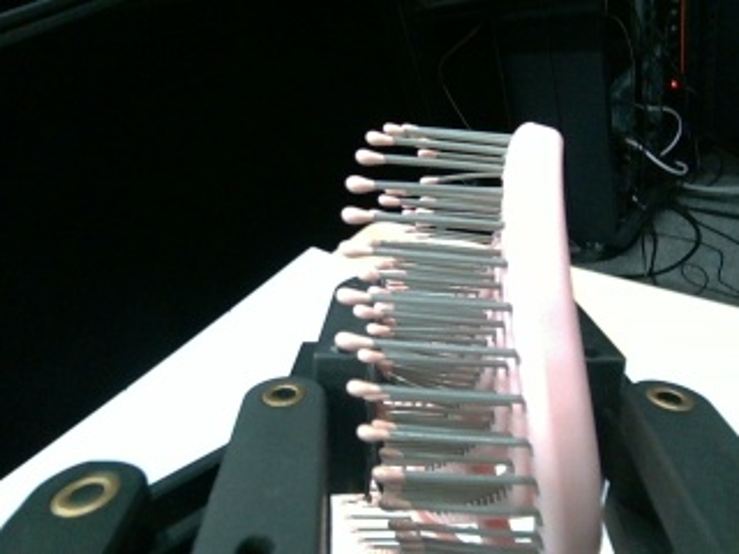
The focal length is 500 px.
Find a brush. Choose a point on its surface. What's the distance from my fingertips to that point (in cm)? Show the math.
Where the fingertips would meet: pixel (436, 306), depth: about 11.2 cm
Brush: pixel (449, 335), depth: about 7.8 cm
Forward = object depth - fingertip depth = 7.8 - 11.2 = -3.4 cm
Right of the fingertips: about -0.1 cm
Down from the fingertips: about 0.3 cm
Distance = sqrt(forward^2 + right^2 + down^2) = sqrt((-3.4)^2 + (-0.1)^2 + 0.3^2) = 3.4 cm
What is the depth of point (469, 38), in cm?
118.9
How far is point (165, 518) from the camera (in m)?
0.062
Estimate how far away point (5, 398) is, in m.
0.851
